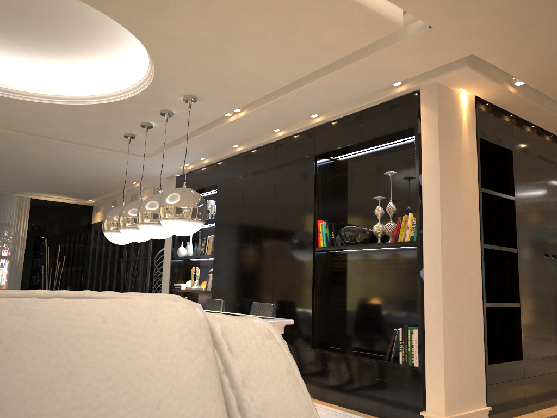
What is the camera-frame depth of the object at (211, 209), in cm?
672.1
